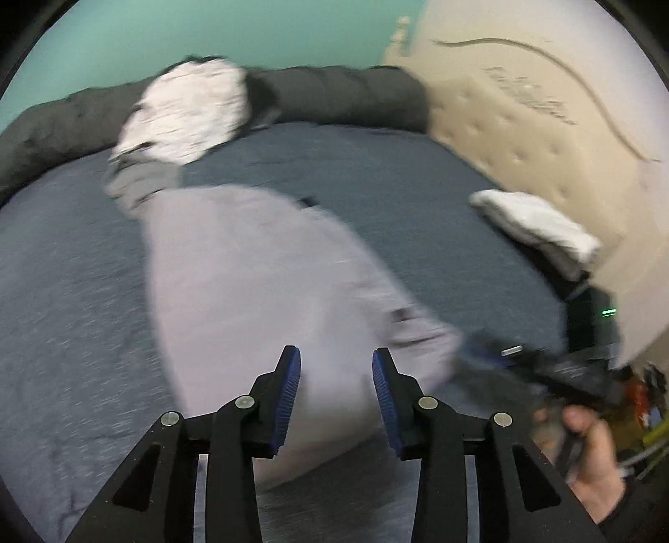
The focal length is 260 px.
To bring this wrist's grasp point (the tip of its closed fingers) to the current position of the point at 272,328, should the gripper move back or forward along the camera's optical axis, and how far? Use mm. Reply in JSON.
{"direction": "forward", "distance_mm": 91}

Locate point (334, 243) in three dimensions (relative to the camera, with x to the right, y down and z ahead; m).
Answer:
(0.001, -0.051, 0.311)

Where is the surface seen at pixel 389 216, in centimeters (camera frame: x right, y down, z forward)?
(9.8, -12.1, 44.1)

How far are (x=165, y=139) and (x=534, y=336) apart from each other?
807 millimetres

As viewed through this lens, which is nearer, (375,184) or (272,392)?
(272,392)

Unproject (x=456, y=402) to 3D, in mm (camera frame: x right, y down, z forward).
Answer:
(133, 127, 238)

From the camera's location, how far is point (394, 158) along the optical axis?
0.65 m

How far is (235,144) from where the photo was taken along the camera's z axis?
0.51 m

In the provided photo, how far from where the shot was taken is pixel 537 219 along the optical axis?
0.39m

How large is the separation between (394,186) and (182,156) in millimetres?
463

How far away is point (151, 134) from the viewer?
1.280ft

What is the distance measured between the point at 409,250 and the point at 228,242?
26.6 centimetres

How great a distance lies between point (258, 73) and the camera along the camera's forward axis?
57.0 cm

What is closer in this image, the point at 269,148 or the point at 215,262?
the point at 215,262

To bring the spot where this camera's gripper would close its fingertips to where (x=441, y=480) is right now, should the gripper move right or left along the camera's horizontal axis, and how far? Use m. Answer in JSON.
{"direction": "right", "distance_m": 0.026}

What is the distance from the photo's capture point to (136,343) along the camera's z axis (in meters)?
0.20

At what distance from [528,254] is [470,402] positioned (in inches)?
15.79

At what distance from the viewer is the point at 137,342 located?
0.644ft

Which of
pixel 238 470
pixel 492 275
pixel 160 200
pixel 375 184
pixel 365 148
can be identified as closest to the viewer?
pixel 238 470

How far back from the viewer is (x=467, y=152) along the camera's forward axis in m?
0.71

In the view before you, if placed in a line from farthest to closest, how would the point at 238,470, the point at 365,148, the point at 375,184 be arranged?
the point at 365,148, the point at 375,184, the point at 238,470

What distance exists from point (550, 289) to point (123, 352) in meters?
0.71

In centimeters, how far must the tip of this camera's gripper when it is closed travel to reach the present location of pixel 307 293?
12.9

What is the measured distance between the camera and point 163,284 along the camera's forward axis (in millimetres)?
231

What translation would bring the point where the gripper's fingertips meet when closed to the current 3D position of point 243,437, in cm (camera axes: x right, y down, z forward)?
(-2.6, 1.0, -6.7)

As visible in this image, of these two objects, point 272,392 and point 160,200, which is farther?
point 160,200

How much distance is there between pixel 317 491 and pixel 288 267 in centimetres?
21.8
